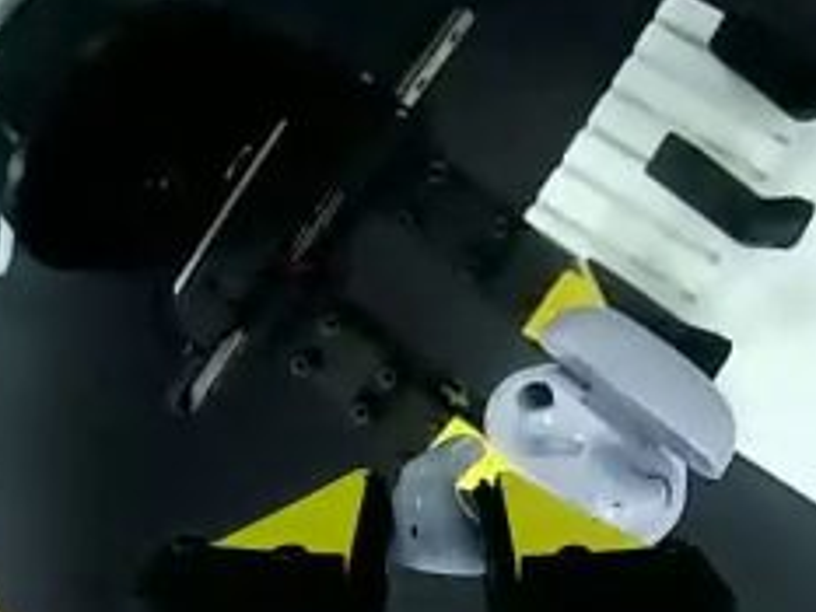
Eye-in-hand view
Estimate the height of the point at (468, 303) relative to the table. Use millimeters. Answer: 134mm.
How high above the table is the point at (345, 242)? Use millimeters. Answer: 136mm.
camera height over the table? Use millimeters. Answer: 305mm.
